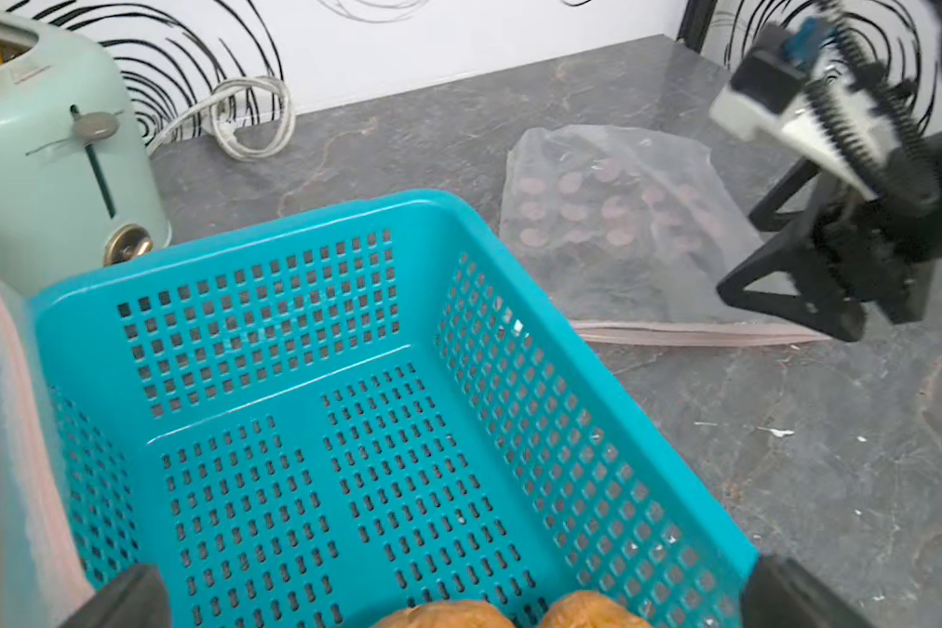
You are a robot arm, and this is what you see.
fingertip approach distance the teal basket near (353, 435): 9.5 inches
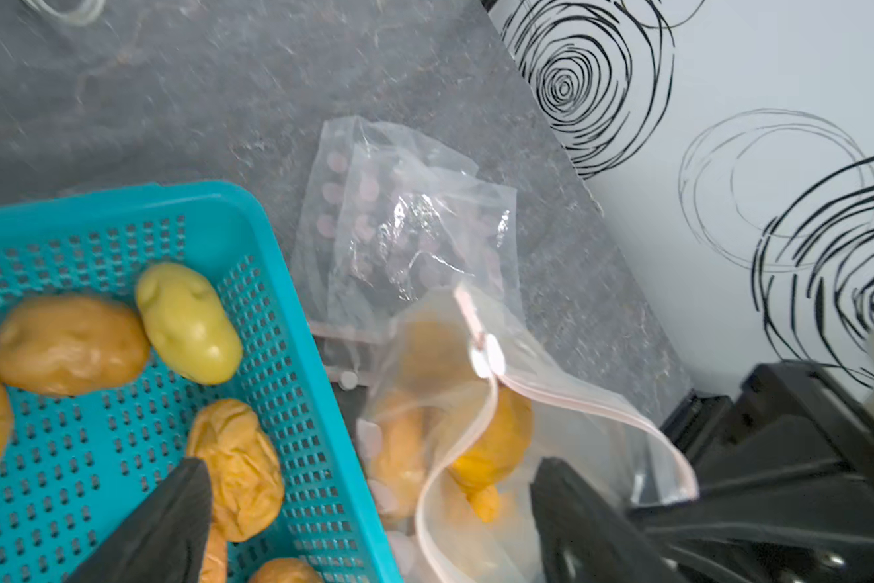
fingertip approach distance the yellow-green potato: 7.3 inches
